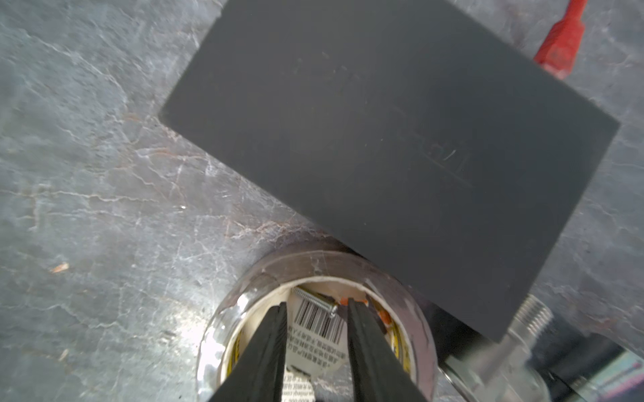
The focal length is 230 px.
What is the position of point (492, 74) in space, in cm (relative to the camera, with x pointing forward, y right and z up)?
(9.4, 7.4, 4.7)

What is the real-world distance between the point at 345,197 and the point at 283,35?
0.220 feet

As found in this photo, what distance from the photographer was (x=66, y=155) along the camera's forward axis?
0.110m

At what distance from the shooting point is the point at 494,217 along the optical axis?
0.309 ft

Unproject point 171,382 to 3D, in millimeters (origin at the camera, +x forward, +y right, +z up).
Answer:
(110, -72, -86)

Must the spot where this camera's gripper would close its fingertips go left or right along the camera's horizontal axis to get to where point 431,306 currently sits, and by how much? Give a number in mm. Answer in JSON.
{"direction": "right", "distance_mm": 58}

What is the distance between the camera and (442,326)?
0.114m

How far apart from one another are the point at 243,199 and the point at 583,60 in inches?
7.63

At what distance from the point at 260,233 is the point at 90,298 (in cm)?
8.7

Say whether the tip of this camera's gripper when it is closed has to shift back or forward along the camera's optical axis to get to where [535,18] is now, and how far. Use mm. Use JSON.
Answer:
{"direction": "forward", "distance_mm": 24}

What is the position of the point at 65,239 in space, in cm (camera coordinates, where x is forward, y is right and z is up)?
(10.9, -12.2, -2.1)

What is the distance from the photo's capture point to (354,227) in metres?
0.091

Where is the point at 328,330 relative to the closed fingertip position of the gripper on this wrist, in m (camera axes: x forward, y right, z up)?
(0.013, 0.005, -0.010)

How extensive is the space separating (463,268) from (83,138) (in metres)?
0.184

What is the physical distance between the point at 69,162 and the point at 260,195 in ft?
0.307

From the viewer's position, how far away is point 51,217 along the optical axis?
4.30 inches

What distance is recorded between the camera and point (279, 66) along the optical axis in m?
0.092

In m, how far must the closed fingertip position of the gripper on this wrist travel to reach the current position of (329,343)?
0.021

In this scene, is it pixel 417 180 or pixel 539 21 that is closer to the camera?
pixel 417 180

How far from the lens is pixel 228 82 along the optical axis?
0.300ft

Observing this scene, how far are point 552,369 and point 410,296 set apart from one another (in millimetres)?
84

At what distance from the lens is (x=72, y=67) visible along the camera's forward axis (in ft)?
0.362

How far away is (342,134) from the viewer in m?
0.093
